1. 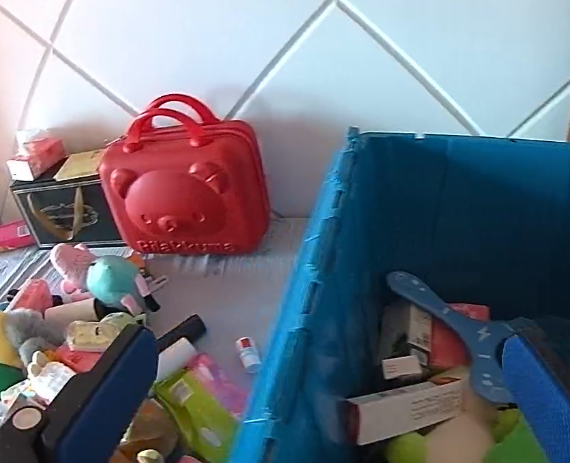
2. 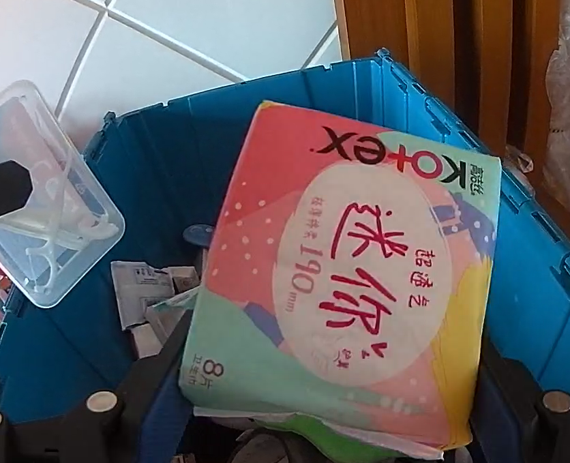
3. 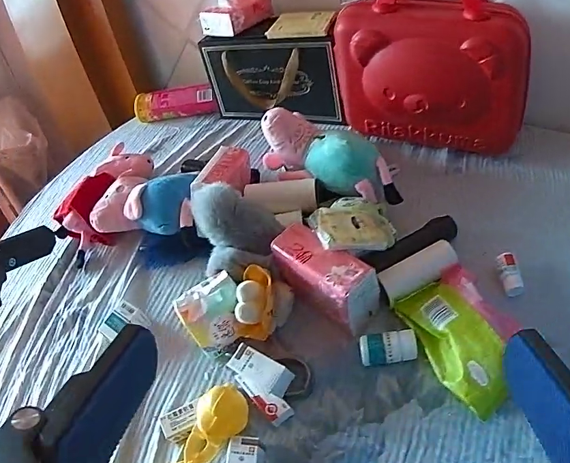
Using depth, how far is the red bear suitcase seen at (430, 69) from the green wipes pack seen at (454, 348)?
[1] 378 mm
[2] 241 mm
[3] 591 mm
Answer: [1] 378 mm
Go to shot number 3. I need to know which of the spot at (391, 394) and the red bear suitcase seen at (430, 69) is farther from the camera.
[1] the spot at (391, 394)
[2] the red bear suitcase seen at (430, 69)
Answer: [2] the red bear suitcase seen at (430, 69)
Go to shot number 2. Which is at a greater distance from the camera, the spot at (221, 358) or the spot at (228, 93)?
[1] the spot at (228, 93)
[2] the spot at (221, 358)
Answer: [1] the spot at (228, 93)
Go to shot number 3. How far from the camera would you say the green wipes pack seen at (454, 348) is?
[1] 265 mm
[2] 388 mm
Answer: [2] 388 mm
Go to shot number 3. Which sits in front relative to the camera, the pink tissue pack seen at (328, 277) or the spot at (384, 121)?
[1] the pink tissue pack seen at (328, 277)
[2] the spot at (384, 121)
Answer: [1] the pink tissue pack seen at (328, 277)
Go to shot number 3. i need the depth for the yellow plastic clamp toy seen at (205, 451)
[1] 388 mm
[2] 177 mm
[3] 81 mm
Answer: [1] 388 mm
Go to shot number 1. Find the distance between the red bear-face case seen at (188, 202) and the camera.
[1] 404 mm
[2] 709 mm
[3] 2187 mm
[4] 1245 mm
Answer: [2] 709 mm
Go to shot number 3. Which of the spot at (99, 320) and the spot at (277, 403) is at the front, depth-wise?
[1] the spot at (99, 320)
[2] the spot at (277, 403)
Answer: [2] the spot at (277, 403)
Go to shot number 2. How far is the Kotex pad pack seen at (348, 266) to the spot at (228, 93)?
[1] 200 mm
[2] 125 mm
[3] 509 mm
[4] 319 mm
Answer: [3] 509 mm
